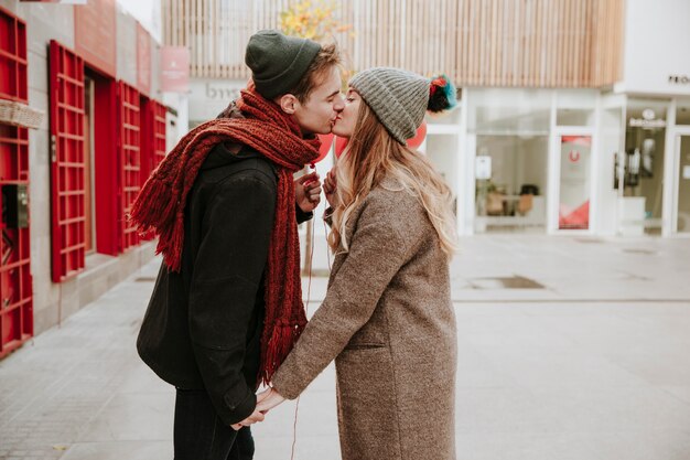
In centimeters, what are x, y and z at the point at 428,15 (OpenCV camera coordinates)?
(191, -490, 1579)

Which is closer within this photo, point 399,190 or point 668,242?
point 399,190

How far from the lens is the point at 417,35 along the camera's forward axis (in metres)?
15.8

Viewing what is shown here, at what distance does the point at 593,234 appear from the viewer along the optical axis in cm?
1673

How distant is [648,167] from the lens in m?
16.3

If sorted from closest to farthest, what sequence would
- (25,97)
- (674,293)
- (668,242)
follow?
(25,97), (674,293), (668,242)

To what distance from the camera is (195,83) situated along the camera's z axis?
1571 cm

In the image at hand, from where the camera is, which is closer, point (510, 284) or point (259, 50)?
point (259, 50)

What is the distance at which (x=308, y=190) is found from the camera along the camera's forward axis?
227 centimetres

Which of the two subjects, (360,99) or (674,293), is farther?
(674,293)

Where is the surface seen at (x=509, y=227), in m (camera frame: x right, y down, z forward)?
(4.01, -0.05, 16.77)

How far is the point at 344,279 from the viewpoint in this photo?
6.22ft

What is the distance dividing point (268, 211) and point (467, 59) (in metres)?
15.1

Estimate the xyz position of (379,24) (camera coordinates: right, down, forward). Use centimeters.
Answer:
(79, -468, 1573)

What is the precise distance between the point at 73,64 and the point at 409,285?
6.48 m

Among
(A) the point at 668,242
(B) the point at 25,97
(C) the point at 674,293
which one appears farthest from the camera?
(A) the point at 668,242

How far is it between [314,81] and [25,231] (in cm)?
474

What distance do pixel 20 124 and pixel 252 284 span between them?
168 inches

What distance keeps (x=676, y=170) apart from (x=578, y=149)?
7.59 feet

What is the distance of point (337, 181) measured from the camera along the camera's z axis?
6.76ft

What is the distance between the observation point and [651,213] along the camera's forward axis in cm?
1645

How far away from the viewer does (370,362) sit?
1950 millimetres

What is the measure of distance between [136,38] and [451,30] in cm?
804
